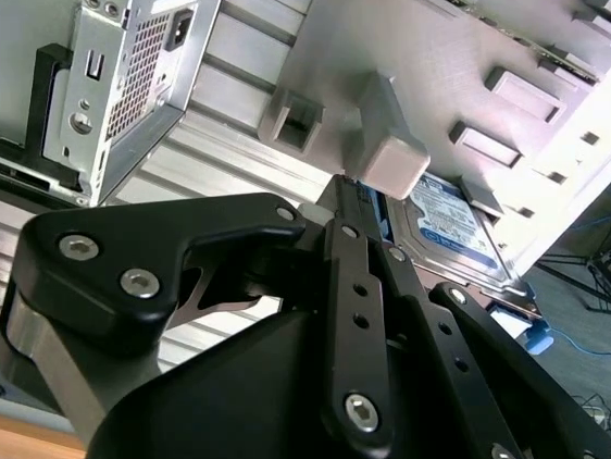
Operator: What depth would a depth sensor at the camera report for the point at 146,98? (Unit: m) A rough figure will do.
Robot: 0.28
Operator: Measured from the camera, is the point at 78,33 farther than the point at 131,370? Reply YES or NO.
Robot: YES
Operator: Given the point at 137,191 and the point at 220,5, return the one closer to the camera.
Robot: point at 220,5
Operator: depth of the point at 167,255
(Unit: m) A rough figure will do.
Robot: 0.08
Operator: Estimate the real-world distance between the point at 78,33 and the point at 220,5. (Unit: m) A rough figure will do.
Robot: 0.17
Operator: Give me the range from the camera to the point at 119,383. (Unit: m) A rough figure will do.
Robot: 0.07
